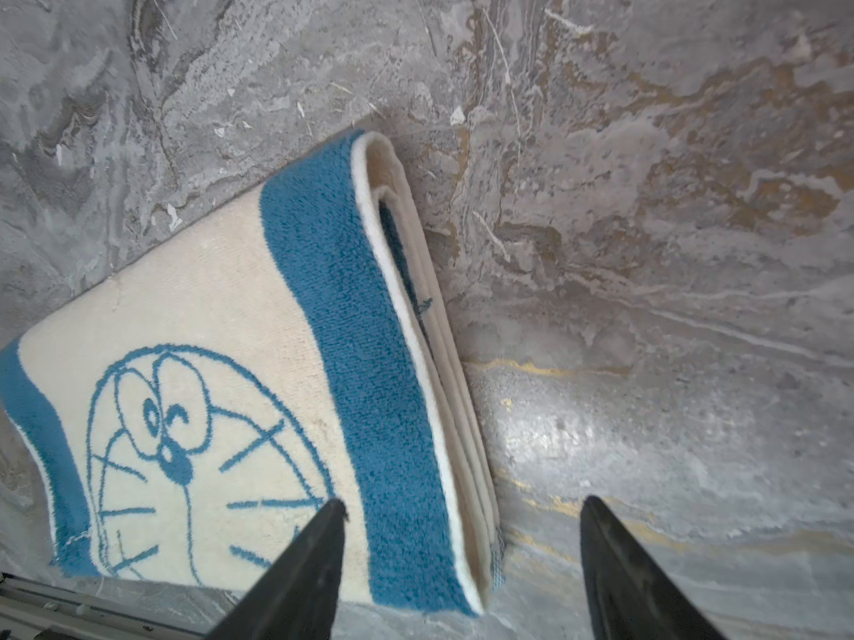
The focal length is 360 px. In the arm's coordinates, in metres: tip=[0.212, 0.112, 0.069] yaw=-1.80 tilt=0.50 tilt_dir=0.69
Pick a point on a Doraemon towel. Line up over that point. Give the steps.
Doraemon towel: pixel (246, 383)
Where the gripper would land: (515, 422)
Error right in the picture ≈ -0.125 m
Error up in the picture ≈ 0.006 m
Picture right, in the arm's axes = (cos(yaw), sin(yaw)) = (cos(-1.80), sin(-1.80)) = (-0.227, -0.974)
Picture up, in the arm's axes = (-sin(yaw), cos(yaw)) = (0.974, -0.227)
Move = error right × picture right + error up × picture up = -0.125 × (-0.227, -0.974) + 0.006 × (0.974, -0.227) = (0.034, 0.120) m
New position = tip + move = (0.212, 0.112) + (0.034, 0.120) = (0.246, 0.232) m
Length of the move = √(0.034² + 0.120²) = 0.125 m
Lined up to begin with (within 0.02 m)? 0.125 ≥ 0.02, so no
